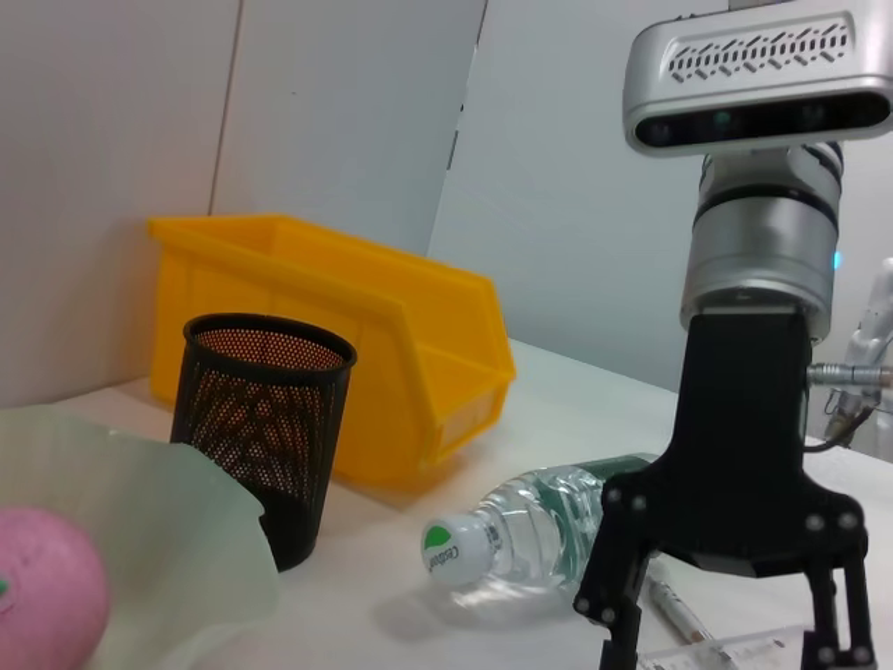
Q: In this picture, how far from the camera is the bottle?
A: Approximately 41.0 cm.
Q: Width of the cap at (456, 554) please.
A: Approximately 3.3 cm.
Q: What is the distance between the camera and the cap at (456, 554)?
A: Approximately 39.0 cm.
